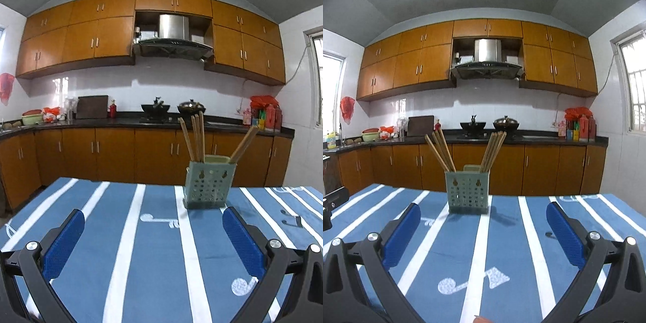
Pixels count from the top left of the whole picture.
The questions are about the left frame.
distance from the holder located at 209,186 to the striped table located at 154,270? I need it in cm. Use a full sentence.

The estimated distance from the striped table located at 154,270 to the holder located at 209,186 is 27.1 centimetres.

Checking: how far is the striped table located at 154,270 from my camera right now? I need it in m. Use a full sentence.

The distance between the lens and the striped table located at 154,270 is 0.255 metres.

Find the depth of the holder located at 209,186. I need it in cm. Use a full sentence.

Measured from the camera, the holder located at 209,186 is 44.5 centimetres away.

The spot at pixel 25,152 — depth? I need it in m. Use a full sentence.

From the viewpoint of this photo, the spot at pixel 25,152 is 1.269 metres away.

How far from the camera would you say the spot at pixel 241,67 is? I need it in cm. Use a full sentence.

Along the camera's viewing axis, the spot at pixel 241,67 is 155.1 centimetres out.

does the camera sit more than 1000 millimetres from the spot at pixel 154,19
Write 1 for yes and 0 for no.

1

